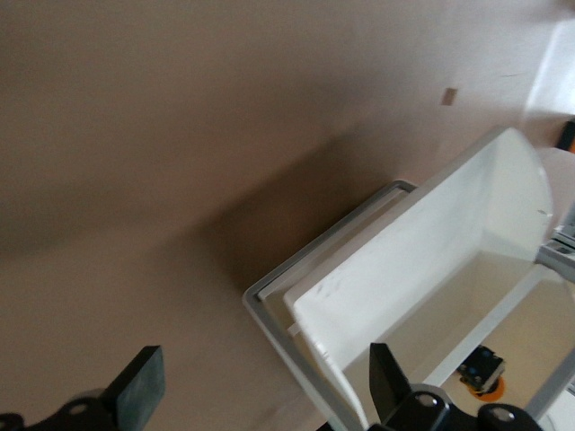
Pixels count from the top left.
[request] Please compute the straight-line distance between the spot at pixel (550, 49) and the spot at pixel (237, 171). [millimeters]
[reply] Close to 646 mm.
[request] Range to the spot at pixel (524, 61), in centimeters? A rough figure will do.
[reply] I'd say 59 cm.
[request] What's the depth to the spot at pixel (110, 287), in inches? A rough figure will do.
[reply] Roughly 13 in.
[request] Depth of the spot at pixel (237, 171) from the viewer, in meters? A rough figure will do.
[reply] Depth: 0.34 m.
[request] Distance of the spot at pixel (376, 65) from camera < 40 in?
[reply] yep
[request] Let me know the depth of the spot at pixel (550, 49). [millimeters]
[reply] Approximately 624 mm.
